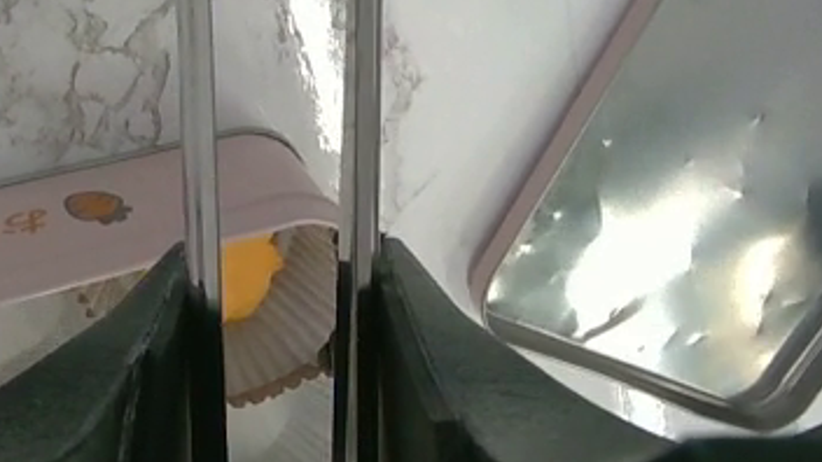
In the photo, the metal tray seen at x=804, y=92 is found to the right of the gripper.
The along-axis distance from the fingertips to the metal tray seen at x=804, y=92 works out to 14.1cm.
